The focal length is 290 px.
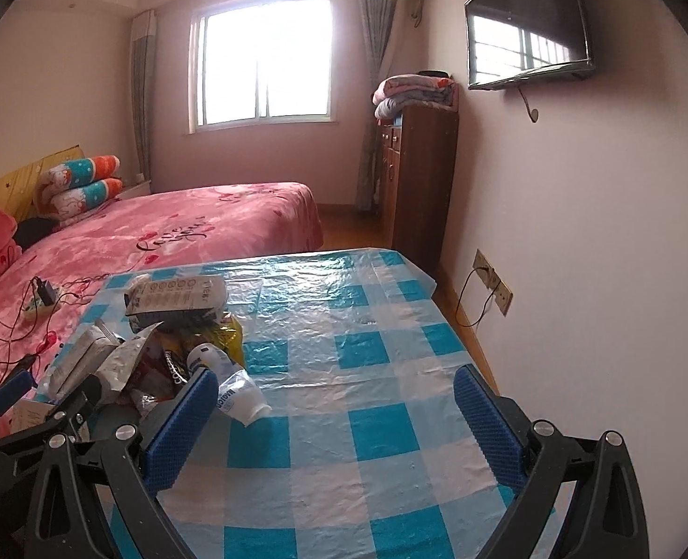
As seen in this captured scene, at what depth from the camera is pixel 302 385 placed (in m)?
0.29

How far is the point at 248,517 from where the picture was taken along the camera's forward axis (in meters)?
0.16

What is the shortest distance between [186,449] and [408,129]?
1.54m

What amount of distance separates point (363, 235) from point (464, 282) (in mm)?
1021

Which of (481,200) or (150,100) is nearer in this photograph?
(481,200)

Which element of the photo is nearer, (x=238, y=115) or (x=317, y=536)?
(x=317, y=536)

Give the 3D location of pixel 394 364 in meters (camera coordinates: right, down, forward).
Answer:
(0.058, 0.095, 0.314)

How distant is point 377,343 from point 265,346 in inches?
5.35

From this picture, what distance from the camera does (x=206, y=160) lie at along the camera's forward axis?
242.2 centimetres

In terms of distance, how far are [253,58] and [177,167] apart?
1.33 meters

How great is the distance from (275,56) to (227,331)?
9.055ft

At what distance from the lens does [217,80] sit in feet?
7.00

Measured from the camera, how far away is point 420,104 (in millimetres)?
1246

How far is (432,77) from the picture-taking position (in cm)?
121.9

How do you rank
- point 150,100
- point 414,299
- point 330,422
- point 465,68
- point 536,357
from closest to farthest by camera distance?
point 330,422 → point 414,299 → point 536,357 → point 465,68 → point 150,100

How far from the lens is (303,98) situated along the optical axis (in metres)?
2.26

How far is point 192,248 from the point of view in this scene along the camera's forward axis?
2.590 ft

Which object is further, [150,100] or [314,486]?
[150,100]

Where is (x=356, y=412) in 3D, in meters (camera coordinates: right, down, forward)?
(0.012, 0.128, 0.259)

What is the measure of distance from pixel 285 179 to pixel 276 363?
2489 millimetres

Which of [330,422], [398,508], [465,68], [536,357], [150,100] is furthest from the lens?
[150,100]

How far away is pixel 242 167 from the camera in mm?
2471

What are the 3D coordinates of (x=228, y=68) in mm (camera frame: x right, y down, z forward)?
(-1094, -2051, 2069)
